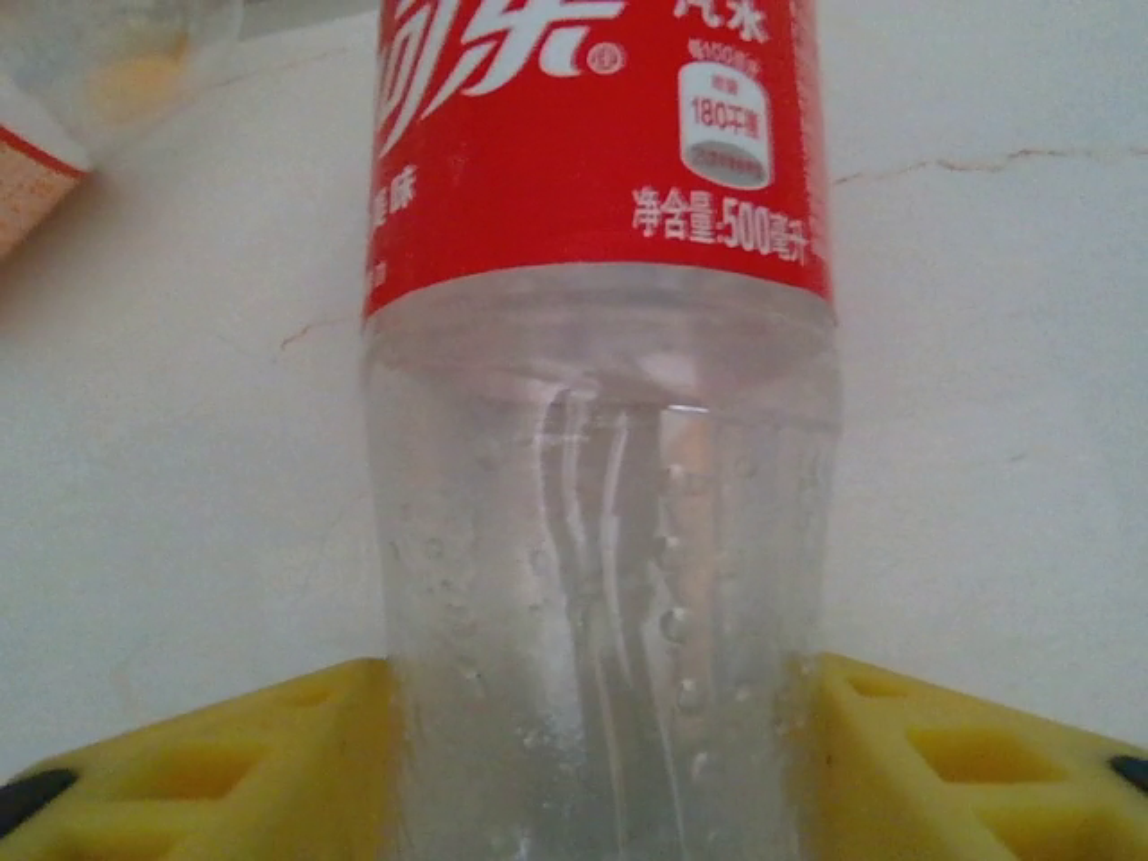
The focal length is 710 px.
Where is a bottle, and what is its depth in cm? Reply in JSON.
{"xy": [600, 359], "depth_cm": 8.0}
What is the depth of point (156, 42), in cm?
14.9
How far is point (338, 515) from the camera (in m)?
0.126
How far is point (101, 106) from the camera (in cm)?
14.6
